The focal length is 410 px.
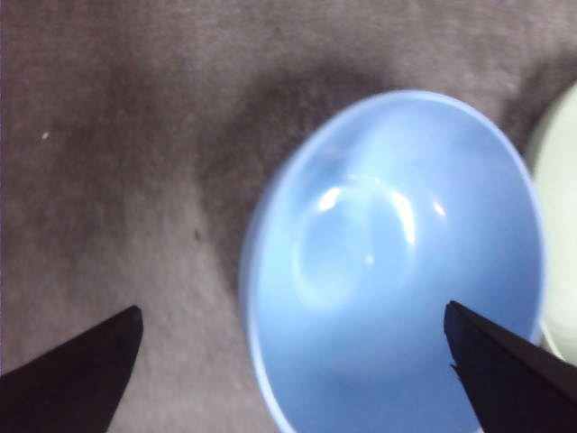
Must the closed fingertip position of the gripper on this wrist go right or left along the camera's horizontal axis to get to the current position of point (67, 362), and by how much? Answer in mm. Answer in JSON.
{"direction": "left", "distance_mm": 51}

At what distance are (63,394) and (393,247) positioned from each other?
15.1 cm

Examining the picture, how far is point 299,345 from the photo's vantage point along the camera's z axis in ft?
0.56

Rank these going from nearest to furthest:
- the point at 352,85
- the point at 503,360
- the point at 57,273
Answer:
the point at 503,360
the point at 57,273
the point at 352,85

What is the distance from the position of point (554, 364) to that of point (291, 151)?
129 millimetres

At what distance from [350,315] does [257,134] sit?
0.09 m

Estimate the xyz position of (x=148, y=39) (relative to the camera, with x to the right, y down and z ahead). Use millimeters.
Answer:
(-56, -68, 157)

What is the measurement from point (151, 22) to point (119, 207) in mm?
72

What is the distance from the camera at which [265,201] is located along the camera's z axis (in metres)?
0.15

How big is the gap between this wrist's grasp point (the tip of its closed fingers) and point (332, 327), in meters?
0.07

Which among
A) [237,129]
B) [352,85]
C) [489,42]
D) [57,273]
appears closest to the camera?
[57,273]

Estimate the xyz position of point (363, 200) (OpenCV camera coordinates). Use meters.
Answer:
(0.032, -0.008, 0.190)

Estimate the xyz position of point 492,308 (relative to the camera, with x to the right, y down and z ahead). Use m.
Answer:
(0.090, 0.042, 0.187)

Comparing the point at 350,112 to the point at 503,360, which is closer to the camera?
the point at 503,360

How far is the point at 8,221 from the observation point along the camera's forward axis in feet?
0.46

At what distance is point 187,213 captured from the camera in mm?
166

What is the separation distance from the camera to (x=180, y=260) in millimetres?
165

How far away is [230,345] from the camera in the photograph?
0.574ft

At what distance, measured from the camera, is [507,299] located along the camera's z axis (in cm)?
18.4

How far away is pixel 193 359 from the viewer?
6.64 inches

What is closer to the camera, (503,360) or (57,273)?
(503,360)

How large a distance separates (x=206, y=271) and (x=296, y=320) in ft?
0.14

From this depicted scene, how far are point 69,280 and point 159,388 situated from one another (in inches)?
2.15

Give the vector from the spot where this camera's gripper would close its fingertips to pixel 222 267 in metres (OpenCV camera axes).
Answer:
(-0.032, -0.008, 0.049)

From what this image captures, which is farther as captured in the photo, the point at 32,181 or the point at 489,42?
the point at 489,42

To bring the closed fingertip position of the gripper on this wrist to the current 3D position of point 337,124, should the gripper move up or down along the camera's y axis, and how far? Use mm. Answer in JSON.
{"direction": "up", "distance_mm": 60}

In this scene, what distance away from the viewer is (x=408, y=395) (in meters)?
0.17
